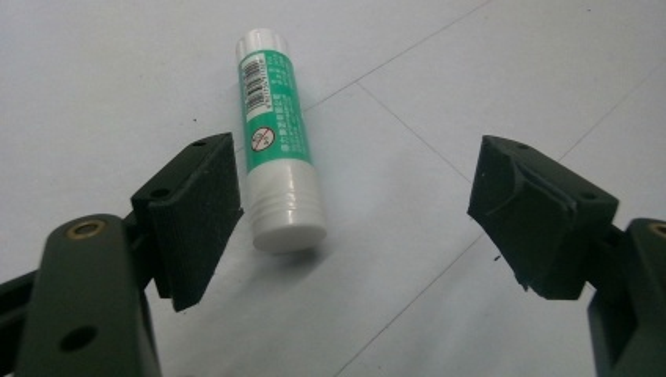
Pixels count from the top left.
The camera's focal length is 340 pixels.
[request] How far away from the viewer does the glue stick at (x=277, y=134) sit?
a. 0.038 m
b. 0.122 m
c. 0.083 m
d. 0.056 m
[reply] b
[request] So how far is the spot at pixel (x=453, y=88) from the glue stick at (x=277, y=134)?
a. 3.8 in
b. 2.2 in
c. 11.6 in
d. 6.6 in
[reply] a
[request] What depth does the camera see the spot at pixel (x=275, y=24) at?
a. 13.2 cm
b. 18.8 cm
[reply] b
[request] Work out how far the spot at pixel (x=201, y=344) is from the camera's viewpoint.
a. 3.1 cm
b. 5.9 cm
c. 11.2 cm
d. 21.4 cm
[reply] c
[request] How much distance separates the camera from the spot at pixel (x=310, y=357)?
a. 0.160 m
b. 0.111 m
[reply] b
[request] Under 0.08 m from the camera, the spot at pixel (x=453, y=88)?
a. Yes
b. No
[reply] b
